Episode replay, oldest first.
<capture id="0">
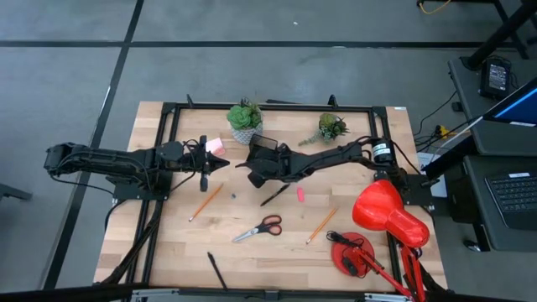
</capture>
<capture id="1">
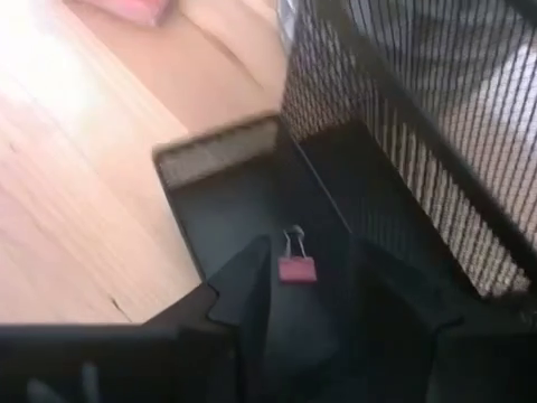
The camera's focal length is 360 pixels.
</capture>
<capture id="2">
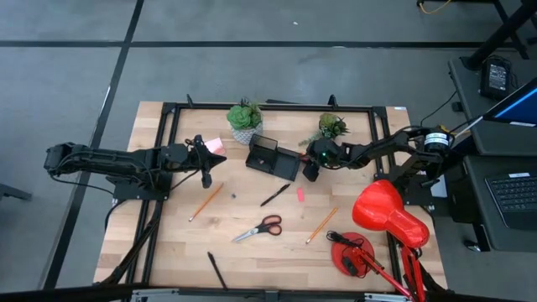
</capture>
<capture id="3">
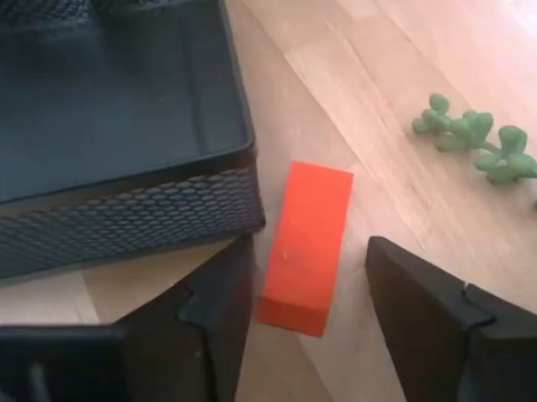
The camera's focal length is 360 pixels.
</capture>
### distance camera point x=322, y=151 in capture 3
11.2 cm or so.

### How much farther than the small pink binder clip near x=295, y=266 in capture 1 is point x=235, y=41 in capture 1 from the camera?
Approximately 5.1 cm.

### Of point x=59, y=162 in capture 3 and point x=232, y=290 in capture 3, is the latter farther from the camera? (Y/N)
N

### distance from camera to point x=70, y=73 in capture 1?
18.9 cm, roughly.

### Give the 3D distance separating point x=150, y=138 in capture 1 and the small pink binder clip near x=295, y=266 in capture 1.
9.4 cm

